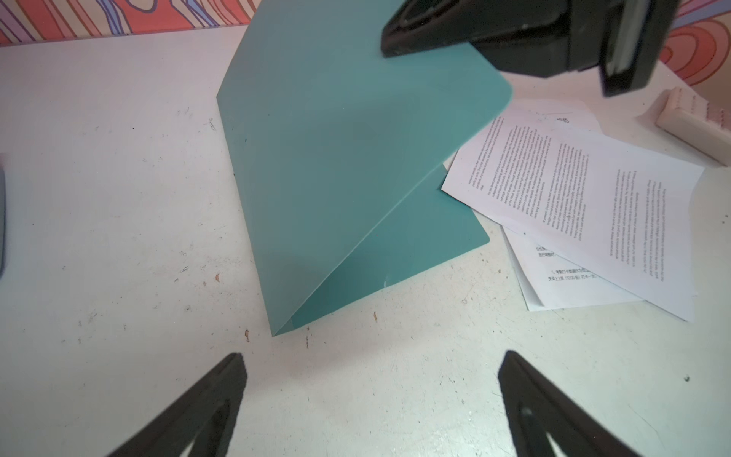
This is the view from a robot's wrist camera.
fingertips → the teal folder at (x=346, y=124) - 0.129 m
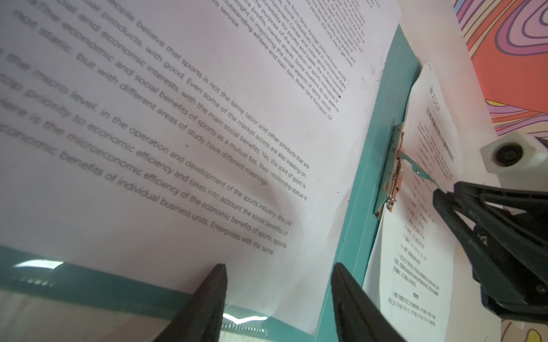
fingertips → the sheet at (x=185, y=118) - 0.084 m
